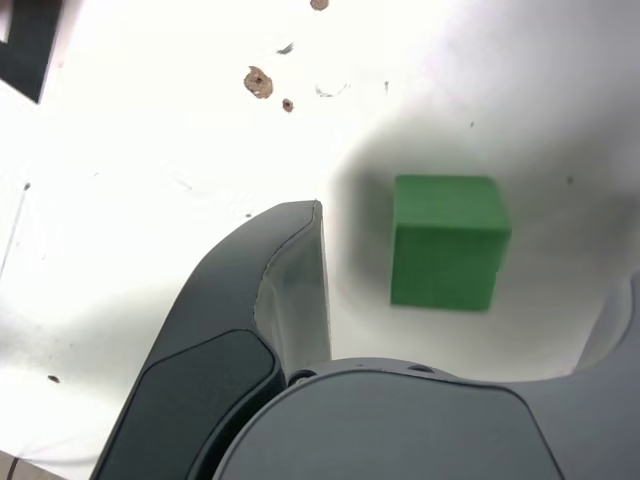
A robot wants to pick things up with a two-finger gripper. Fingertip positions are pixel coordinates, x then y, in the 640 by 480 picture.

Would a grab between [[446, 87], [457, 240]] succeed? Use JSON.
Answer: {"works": false, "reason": "finger_hits_object"}

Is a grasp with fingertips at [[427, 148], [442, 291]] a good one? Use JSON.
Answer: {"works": true}

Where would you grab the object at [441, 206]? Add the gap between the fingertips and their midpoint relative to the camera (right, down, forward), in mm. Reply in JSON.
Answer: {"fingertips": [[364, 190], [524, 201]], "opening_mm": 64, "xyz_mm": [52, -18, 160]}

